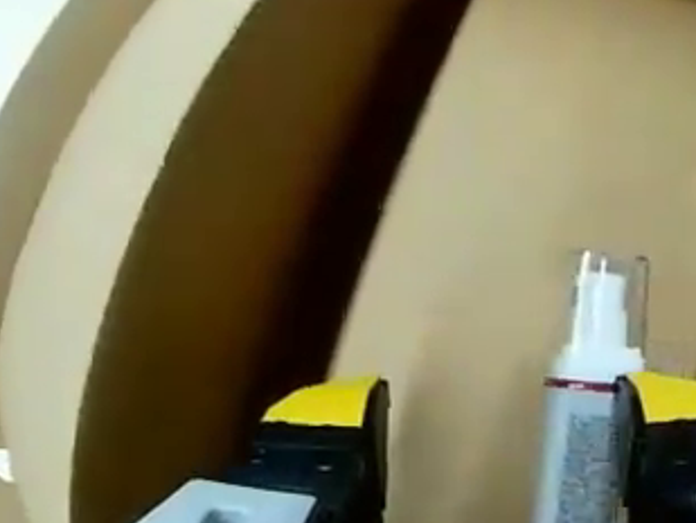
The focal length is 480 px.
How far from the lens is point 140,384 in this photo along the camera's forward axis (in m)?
0.098

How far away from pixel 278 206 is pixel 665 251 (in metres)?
0.133

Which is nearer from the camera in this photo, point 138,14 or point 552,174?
point 552,174

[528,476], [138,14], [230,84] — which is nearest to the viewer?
[230,84]

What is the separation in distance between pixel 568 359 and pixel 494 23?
0.457 ft

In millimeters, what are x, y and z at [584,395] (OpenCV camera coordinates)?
(59, 38, 113)

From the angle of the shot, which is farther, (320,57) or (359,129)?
(359,129)

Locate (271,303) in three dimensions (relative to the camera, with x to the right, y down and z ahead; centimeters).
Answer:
(-2.4, 1.3, 14.6)

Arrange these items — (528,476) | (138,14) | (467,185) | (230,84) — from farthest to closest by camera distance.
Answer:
(138,14) > (467,185) > (528,476) > (230,84)

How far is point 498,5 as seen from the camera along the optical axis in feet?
0.575

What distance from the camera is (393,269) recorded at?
16.4 centimetres

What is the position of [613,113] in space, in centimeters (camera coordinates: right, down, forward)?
(10.1, -5.6, 15.5)

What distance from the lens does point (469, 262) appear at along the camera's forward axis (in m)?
0.158

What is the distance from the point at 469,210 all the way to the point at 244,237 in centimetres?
8.1

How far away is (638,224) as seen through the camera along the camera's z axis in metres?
0.147

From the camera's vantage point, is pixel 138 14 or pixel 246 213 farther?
pixel 138 14

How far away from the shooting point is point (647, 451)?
2.79 inches

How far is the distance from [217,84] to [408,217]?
9.0 centimetres

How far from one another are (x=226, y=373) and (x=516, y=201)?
112 mm

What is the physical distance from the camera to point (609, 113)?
0.511 feet

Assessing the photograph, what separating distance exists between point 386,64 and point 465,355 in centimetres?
10.6

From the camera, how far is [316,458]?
8.1cm

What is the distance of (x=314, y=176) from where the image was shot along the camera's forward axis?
14.7 cm
